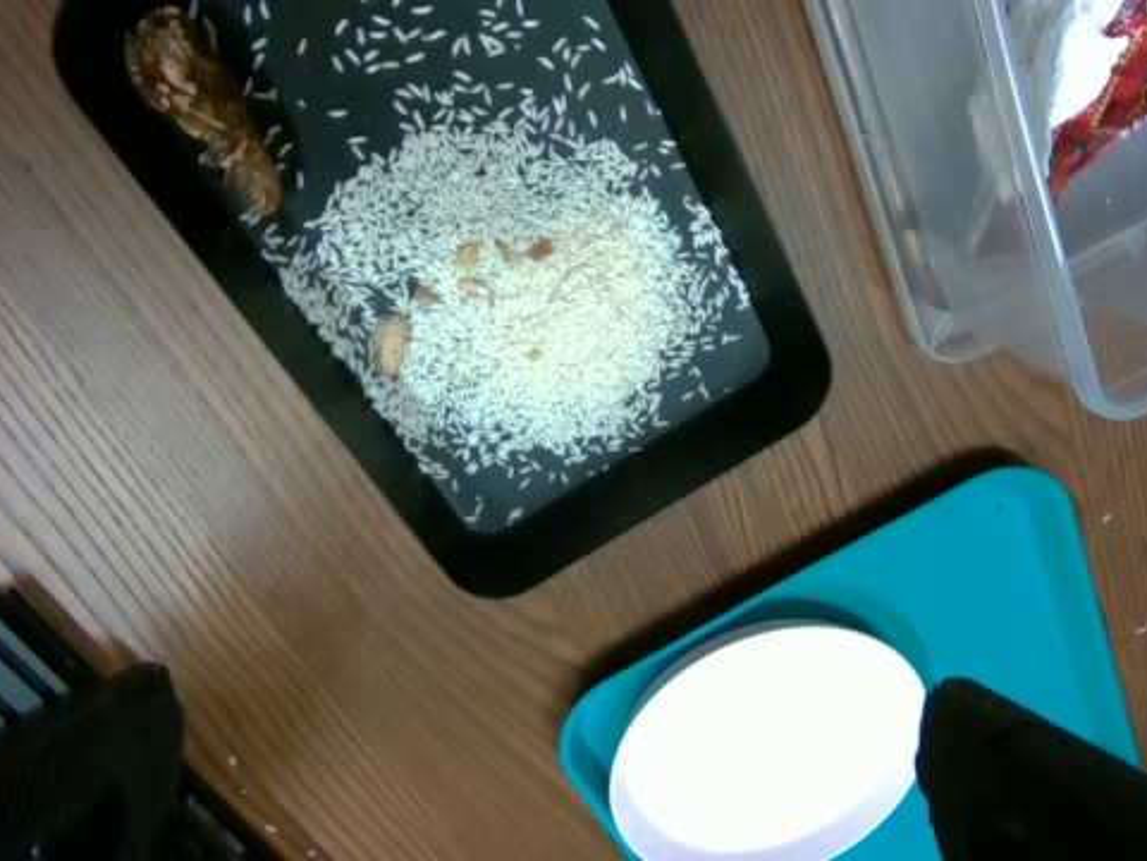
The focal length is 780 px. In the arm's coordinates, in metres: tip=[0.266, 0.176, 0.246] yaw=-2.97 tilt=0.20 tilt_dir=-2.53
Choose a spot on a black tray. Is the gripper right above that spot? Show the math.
Black tray: at (495, 563)
Spot straight below the gripper: (448, 299)
Gap right in the picture ≈ 0.018 m
Gap up in the picture ≈ -0.127 m
Picture right, in the arm's axes = (cos(yaw), sin(yaw)) = (cos(-2.97), sin(-2.97)) = (-0.985, -0.171)
Picture up, in the arm's axes = (-sin(yaw), cos(yaw)) = (0.171, -0.985)
Move = gap right · picture right + gap up · picture up = 0.018 · (-0.985, -0.171) + (-0.127) · (0.171, -0.985) = (-0.039, 0.122) m
Target = tip + move = (0.266, 0.176) + (-0.039, 0.122) = (0.227, 0.298) m
Distance to move = √((-0.039)² + 0.122²) = 0.128 m
Lined up (within 0.02 m)? 0.128 ≥ 0.02, so no
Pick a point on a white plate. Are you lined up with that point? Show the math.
White plate: at (761, 773)
Spot straight below the gripper: (448, 299)
Gap right in the picture ≈ 0.171 m
Gap up in the picture ≈ -0.286 m
Picture right, in the arm's axes = (cos(yaw), sin(yaw)) = (cos(-2.97), sin(-2.97)) = (-0.985, -0.171)
Picture up, in the arm's axes = (-sin(yaw), cos(yaw)) = (0.171, -0.985)
Move = gap right · picture right + gap up · picture up = 0.171 · (-0.985, -0.171) + (-0.286) · (0.171, -0.985) = (-0.217, 0.252) m
Target = tip + move = (0.266, 0.176) + (-0.217, 0.252) = (0.049, 0.428) m
Distance to move = √((-0.217)² + 0.252²) = 0.333 m
Lined up (within 0.02 m)? 0.333 ≥ 0.02, so no
